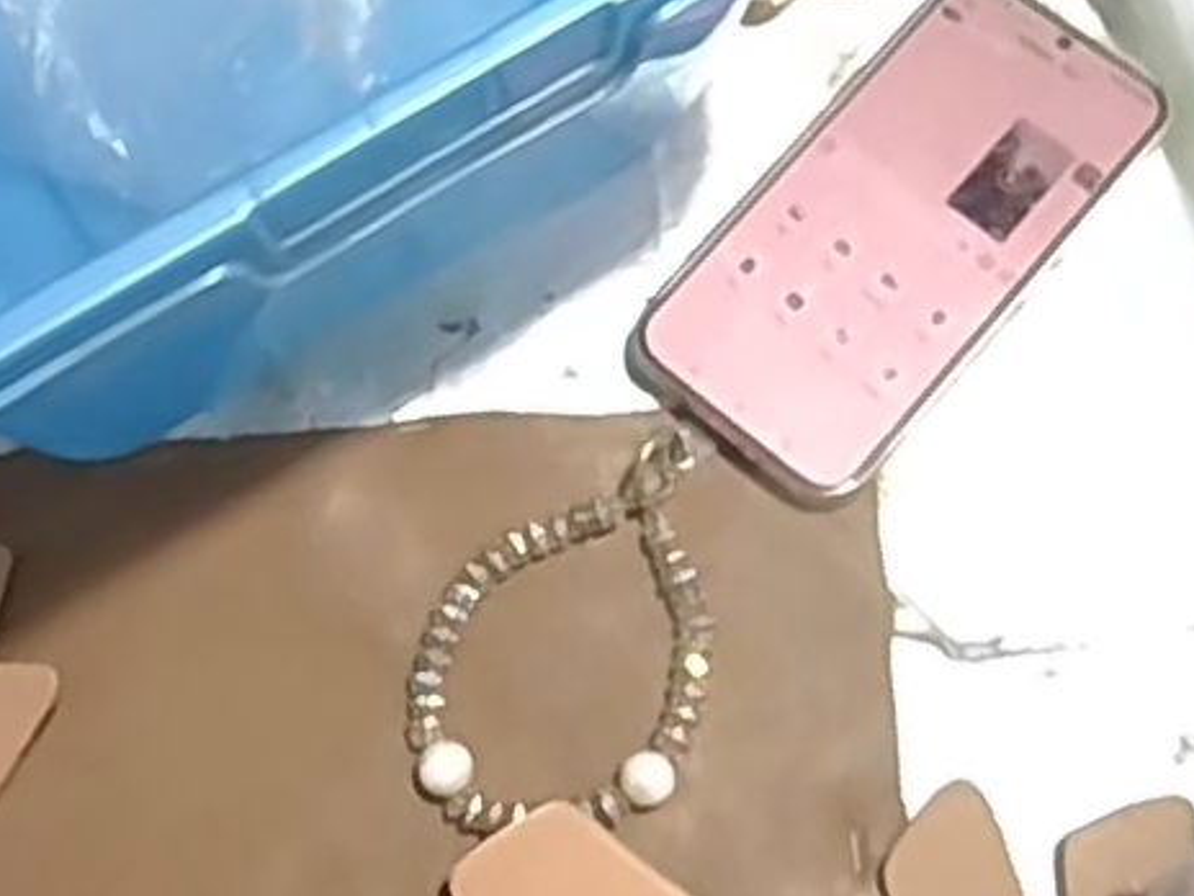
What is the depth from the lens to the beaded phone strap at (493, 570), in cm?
40.2
